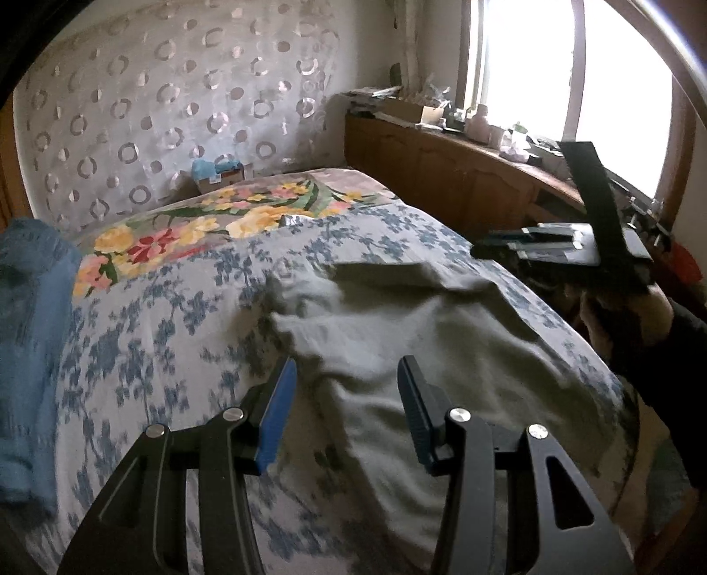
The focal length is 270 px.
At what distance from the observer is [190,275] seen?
0.886 ft

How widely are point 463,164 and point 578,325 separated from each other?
3.130ft

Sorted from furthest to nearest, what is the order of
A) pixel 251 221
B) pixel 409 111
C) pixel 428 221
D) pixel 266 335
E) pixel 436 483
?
pixel 409 111 > pixel 251 221 > pixel 428 221 > pixel 266 335 > pixel 436 483

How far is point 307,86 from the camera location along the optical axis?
1.452 meters

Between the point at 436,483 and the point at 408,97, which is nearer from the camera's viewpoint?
the point at 436,483

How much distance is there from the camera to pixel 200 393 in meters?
0.175

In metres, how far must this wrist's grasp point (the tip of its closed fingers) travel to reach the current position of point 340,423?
0.048

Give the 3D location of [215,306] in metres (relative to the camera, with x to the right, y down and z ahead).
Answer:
(-0.126, 0.006, 0.240)

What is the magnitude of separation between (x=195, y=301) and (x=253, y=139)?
1.771 metres

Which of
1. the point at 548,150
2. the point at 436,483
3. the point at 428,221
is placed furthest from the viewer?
the point at 548,150

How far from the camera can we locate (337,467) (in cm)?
14.8

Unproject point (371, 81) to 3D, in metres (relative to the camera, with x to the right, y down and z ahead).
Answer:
(0.184, -1.714, 1.644)

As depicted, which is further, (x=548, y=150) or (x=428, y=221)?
(x=548, y=150)

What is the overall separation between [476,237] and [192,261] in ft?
4.485

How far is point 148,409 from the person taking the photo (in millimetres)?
157

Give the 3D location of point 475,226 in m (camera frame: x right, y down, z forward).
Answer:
(0.666, -0.385, 1.291)

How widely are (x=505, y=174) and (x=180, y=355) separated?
1.345m

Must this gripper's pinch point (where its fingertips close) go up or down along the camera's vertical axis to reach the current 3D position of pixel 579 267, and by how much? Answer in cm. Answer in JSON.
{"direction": "up", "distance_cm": 5.4}

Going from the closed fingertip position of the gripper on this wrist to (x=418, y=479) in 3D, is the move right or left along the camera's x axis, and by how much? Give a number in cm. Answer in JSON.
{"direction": "right", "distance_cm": 4.3}

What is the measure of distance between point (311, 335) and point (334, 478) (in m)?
0.102

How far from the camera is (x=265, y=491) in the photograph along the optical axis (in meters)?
0.132

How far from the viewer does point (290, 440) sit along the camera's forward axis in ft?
0.521

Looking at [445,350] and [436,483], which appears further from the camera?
[445,350]

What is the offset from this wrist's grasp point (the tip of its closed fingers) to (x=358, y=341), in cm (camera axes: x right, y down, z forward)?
(0.8, -0.4, 7.2)

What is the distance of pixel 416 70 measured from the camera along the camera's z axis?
1386mm

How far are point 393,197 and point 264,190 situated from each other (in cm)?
54.1

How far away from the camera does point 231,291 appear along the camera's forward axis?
255mm
